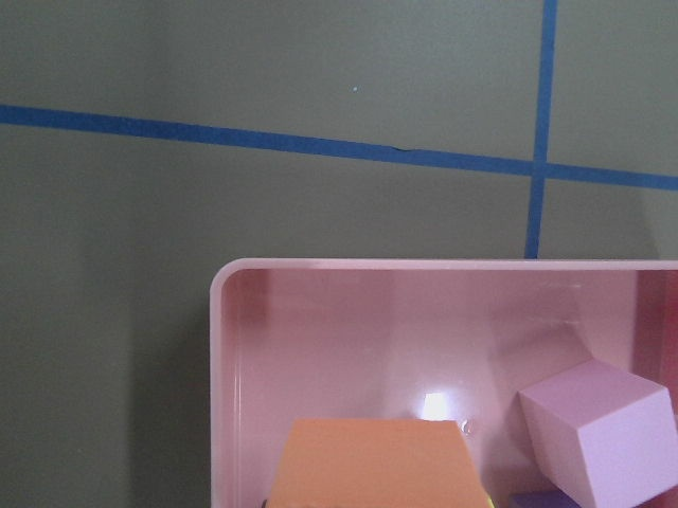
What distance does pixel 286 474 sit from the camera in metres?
0.133

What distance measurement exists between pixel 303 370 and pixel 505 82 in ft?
0.752

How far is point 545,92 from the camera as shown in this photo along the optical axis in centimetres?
32.8

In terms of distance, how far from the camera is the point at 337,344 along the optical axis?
0.313 m

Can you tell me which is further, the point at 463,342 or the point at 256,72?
the point at 463,342

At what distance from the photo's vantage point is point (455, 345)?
0.329m

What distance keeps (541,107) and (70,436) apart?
36.1 cm

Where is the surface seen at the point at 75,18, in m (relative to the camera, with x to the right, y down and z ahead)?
(-0.145, -0.131, 0.270)

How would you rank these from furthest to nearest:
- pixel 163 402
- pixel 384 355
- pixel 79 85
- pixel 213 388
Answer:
pixel 384 355, pixel 163 402, pixel 79 85, pixel 213 388

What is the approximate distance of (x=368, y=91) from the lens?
0.305 m

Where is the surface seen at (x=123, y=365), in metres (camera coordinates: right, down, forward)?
(-0.127, 0.065, 0.290)

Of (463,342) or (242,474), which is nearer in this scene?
(242,474)

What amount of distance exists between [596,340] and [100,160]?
1.136ft

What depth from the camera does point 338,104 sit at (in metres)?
0.302

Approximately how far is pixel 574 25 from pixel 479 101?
3.45 inches

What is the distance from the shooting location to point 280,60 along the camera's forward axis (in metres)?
0.293

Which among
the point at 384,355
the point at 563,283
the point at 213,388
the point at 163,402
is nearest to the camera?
the point at 213,388

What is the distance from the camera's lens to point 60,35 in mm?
269

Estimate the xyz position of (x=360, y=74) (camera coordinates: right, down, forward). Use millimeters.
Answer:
(13, -112, 303)

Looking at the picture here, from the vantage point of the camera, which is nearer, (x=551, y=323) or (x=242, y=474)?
(x=242, y=474)

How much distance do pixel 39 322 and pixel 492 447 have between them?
0.298m

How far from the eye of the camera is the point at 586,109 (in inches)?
13.27

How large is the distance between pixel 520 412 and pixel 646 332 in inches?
4.44
